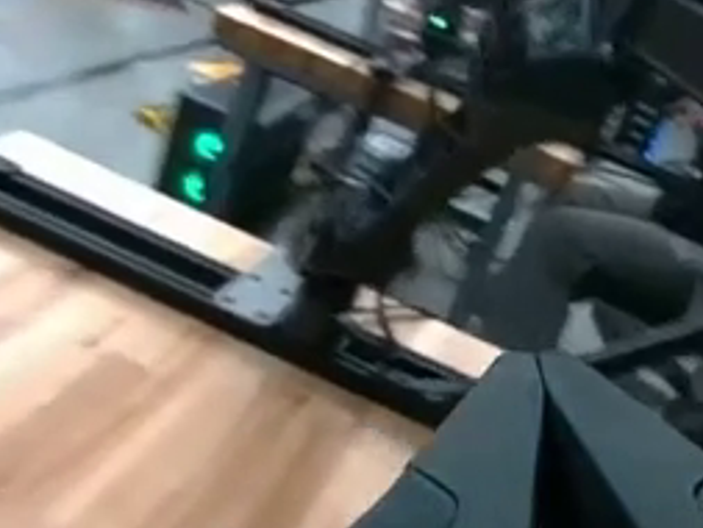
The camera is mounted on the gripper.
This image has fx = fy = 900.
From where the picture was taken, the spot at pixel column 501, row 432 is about 8.0 centimeters away.
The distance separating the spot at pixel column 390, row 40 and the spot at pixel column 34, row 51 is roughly 231.5 centimeters.
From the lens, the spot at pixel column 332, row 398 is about 77.3 centimeters away.
